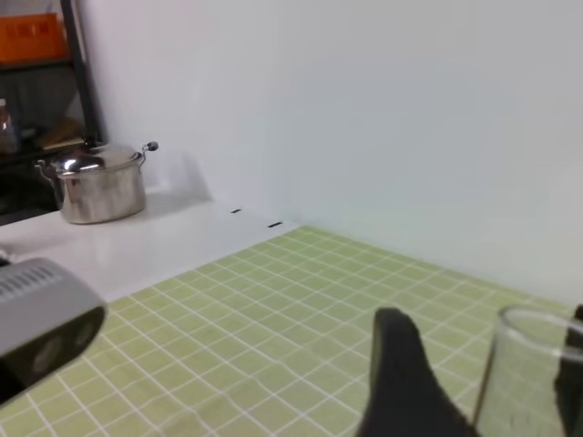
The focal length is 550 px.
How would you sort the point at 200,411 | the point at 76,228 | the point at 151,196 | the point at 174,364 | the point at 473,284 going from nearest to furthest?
the point at 200,411 → the point at 174,364 → the point at 473,284 → the point at 76,228 → the point at 151,196

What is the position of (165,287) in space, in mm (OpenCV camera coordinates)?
(-184, 84, 875)

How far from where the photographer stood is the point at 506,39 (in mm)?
678

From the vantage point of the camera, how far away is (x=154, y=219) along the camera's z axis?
1.223 m

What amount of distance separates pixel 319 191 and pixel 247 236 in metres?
0.167

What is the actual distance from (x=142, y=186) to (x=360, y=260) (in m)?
0.641

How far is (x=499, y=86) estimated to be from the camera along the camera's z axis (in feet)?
2.306

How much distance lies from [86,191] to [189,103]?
0.305 metres

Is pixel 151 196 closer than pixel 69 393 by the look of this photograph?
No

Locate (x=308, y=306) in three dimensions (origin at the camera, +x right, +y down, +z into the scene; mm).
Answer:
(37, 102, 778)

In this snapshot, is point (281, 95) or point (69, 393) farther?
point (281, 95)

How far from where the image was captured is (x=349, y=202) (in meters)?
0.973

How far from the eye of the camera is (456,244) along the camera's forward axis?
0.826 meters

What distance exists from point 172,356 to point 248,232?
45.1cm

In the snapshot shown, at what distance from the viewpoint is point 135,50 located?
4.594 feet

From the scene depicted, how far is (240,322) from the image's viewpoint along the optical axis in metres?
0.746

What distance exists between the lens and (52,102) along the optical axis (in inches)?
75.09

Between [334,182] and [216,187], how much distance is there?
40.0 centimetres

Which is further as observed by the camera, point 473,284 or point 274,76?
point 274,76

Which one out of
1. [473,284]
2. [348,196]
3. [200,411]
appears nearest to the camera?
[200,411]

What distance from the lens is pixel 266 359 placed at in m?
0.660

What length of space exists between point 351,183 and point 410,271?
18.7 centimetres

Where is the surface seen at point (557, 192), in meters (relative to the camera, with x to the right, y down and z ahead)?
(0.339, -0.051, 0.688)
